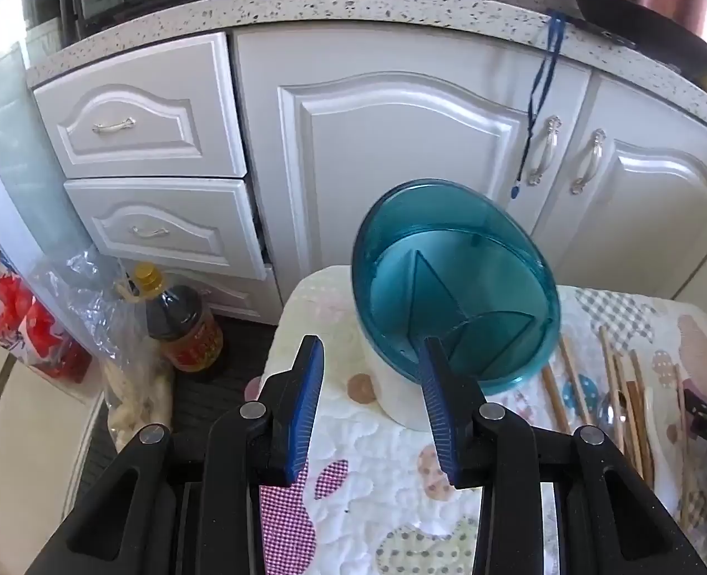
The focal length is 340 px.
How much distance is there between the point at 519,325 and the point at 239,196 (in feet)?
1.405

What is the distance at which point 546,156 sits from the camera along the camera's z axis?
0.366m

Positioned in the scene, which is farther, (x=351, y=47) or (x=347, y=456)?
(x=351, y=47)

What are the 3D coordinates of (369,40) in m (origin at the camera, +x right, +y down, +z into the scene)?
(0.015, -0.269, 0.305)

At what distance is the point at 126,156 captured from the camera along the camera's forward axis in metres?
0.450

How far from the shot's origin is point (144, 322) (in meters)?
0.562

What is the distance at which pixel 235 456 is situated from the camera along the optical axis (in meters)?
0.065

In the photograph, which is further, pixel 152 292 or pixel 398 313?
pixel 152 292

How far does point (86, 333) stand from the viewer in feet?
1.567

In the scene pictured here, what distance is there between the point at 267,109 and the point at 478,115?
0.270 meters

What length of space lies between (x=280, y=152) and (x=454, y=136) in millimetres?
238

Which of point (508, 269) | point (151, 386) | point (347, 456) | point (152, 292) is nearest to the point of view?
point (508, 269)

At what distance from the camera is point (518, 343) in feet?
0.579

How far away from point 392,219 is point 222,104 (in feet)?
1.060

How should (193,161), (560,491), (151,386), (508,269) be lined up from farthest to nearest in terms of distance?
(151,386) > (193,161) > (508,269) > (560,491)

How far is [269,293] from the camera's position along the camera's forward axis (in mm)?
716

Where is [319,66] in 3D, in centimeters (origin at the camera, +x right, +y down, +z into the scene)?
(-4.2, -25.6, 34.0)

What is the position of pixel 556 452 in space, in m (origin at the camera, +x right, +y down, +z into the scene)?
(0.049, 0.041, 0.066)

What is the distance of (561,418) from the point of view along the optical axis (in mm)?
237

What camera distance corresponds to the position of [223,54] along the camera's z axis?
32.2 centimetres

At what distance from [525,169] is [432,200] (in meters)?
0.287

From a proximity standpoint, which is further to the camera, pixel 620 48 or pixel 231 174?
pixel 231 174

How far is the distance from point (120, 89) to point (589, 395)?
27.14 inches
